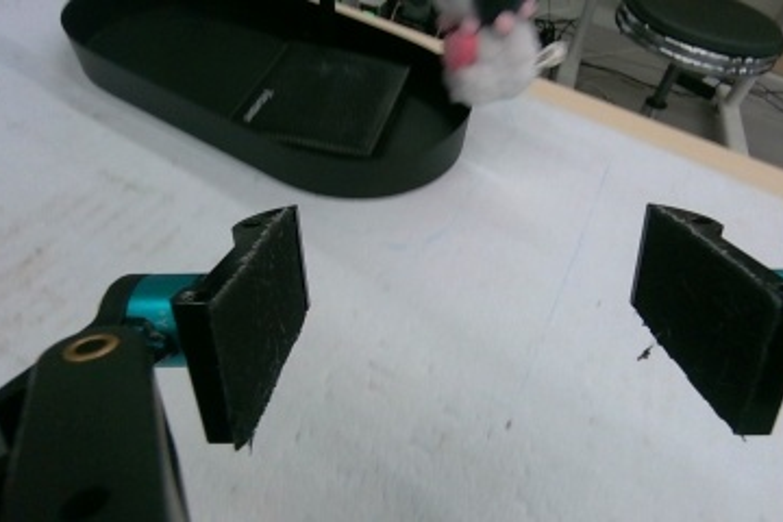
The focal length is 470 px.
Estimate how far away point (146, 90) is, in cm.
28.5
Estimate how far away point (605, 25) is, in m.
2.128
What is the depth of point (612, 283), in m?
0.259
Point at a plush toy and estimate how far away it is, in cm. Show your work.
Pixel: (492, 40)
Endpoints: (444, 54), (537, 45)
Size in pixels = √((537 − 444)² + (54 − 45)²) = 93 px
Physical size ≈ 5.4 cm
Distance from the camera = focal length × physical size ÷ size in pixels = 470 × 5.4 ÷ 93 = 27.3 cm
